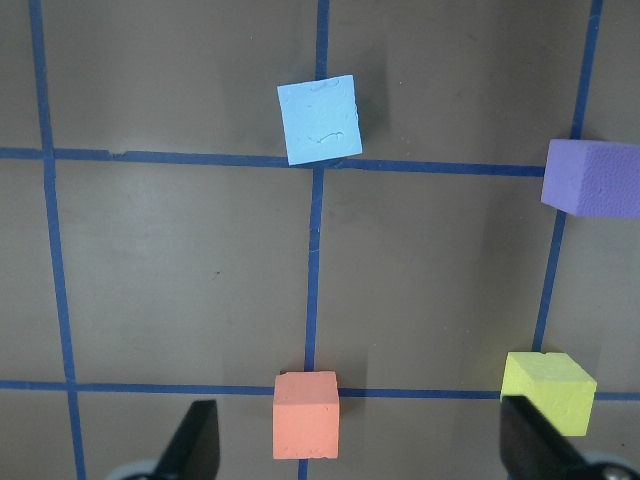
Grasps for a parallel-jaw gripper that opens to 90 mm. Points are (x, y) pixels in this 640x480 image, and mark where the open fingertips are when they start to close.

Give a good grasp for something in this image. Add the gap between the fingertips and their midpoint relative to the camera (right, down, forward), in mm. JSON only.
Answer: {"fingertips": [[272, 128], [366, 112]], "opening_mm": 80, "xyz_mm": [-6, -98, 391]}

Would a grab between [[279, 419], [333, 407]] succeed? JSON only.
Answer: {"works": false, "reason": "too_narrow"}

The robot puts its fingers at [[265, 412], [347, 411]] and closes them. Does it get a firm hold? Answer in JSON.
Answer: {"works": true}

